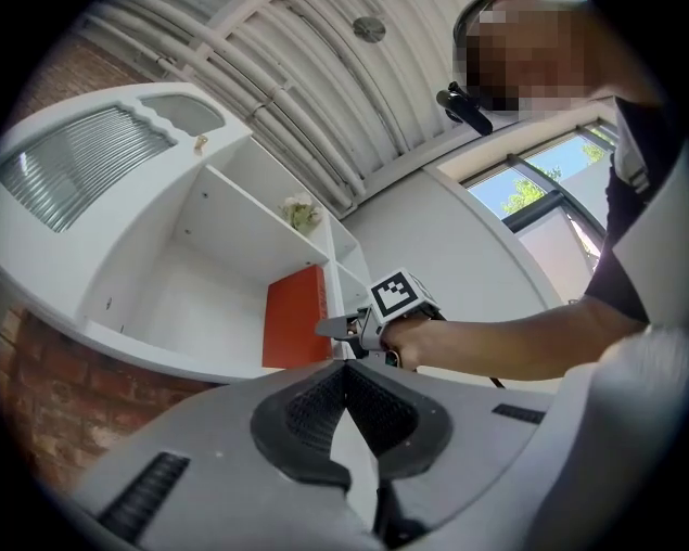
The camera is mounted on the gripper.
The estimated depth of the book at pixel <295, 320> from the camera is 0.38 metres.
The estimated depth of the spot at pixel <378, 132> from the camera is 1.36 metres.
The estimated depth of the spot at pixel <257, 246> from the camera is 0.42 metres.
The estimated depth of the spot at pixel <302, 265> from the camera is 0.51 metres.
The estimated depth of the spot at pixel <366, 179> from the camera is 1.72 metres.
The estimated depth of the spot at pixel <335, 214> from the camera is 1.59 metres.
